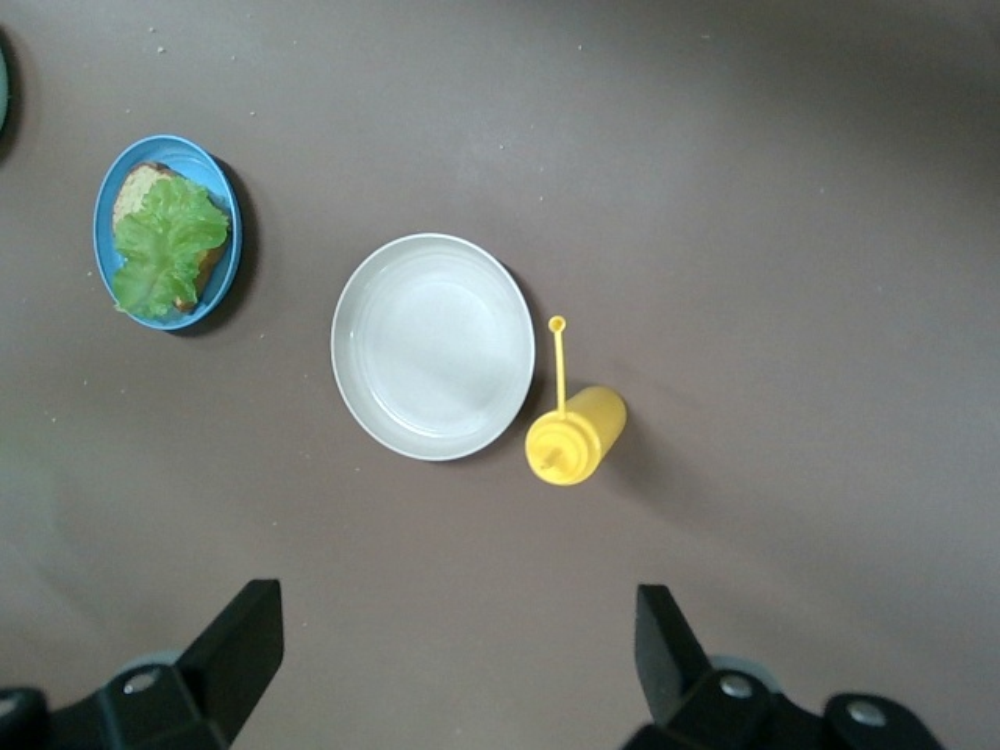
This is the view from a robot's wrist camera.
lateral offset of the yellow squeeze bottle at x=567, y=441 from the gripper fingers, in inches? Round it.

right 2in

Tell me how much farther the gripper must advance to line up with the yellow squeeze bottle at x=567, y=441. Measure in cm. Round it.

20cm

